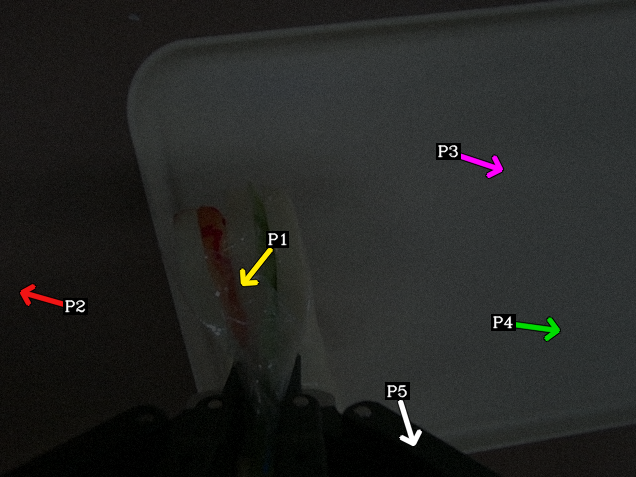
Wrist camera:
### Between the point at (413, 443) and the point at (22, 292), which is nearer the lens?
The point at (413, 443)

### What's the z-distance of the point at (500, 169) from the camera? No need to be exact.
~22 cm

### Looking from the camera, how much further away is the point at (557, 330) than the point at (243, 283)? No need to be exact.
~12 cm

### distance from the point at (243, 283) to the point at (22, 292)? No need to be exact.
~16 cm

